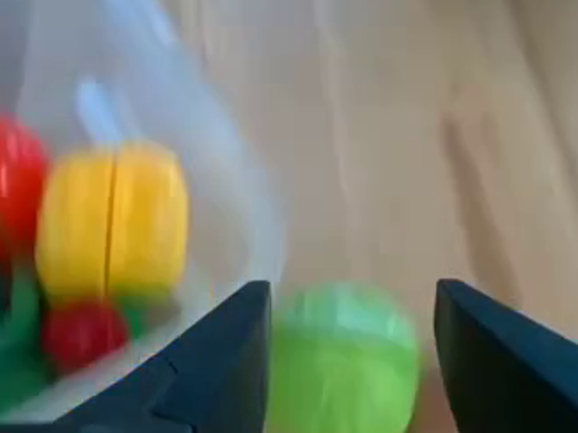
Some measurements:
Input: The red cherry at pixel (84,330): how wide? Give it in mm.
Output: That'd be about 23mm.
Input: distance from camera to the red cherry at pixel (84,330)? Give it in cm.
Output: About 16.3cm.
